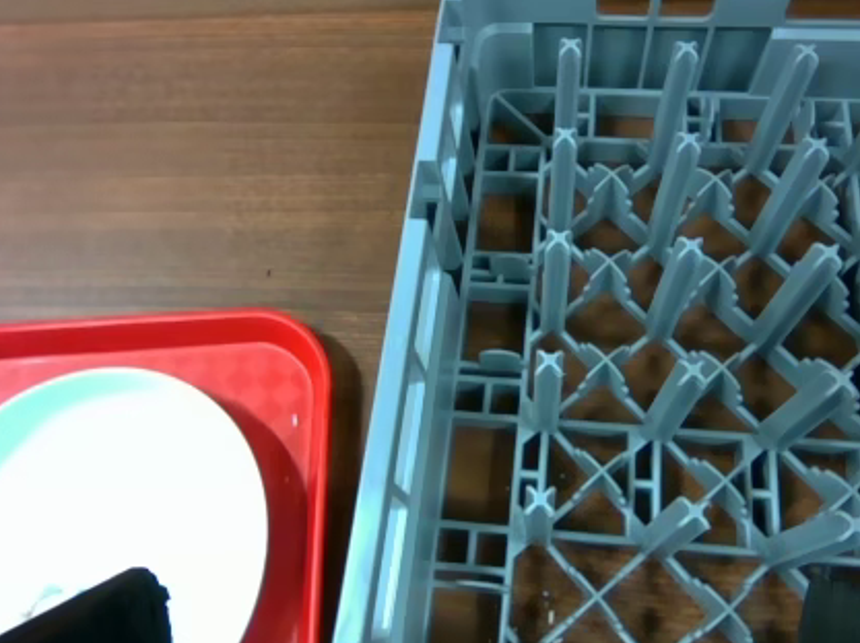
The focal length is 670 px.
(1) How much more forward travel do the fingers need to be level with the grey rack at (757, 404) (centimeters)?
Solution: Still 21cm.
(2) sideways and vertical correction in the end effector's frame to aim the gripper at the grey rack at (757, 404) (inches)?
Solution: Move 5in to the right and 3in down.
